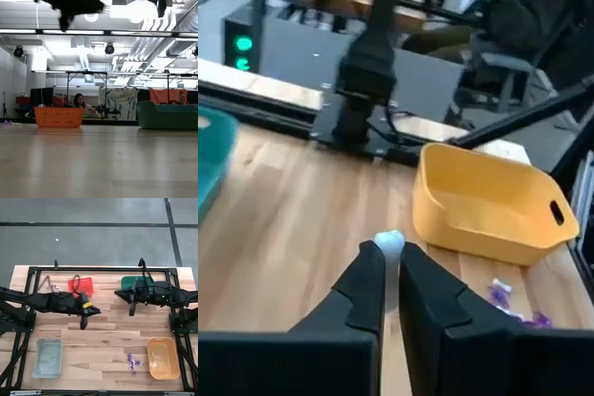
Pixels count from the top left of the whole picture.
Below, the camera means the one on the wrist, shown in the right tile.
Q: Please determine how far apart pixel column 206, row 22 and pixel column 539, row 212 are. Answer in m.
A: 3.547m
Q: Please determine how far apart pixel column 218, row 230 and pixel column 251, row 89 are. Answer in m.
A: 0.350m
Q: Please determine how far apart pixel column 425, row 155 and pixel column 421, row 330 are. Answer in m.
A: 0.464m
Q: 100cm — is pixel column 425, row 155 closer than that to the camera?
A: yes
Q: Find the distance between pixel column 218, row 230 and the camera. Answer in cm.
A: 40.2cm
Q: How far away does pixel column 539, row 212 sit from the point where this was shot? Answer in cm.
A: 54.8cm
